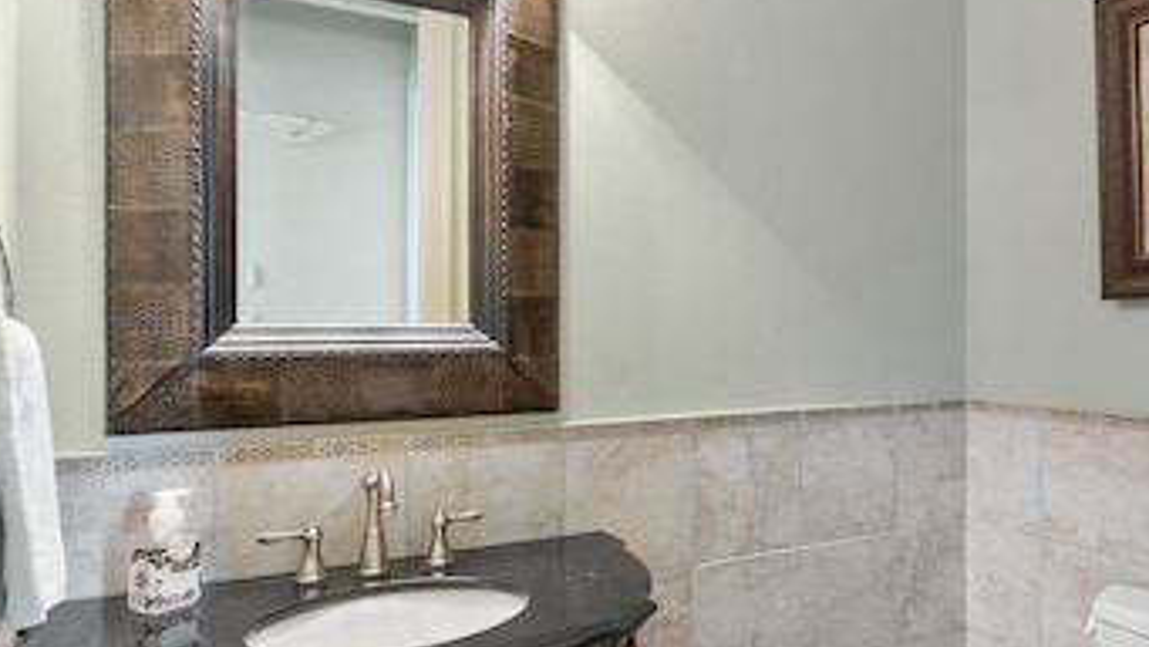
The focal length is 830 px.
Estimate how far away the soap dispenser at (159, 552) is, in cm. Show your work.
Opposite edges: (163, 488), (163, 615)
True span ≈ 18.4 cm
Apparent span = 615 − 488 = 127 px
Distance from the camera = focal length × true span / apparent span = 830 × 18.4 / 127 = 120.3 cm
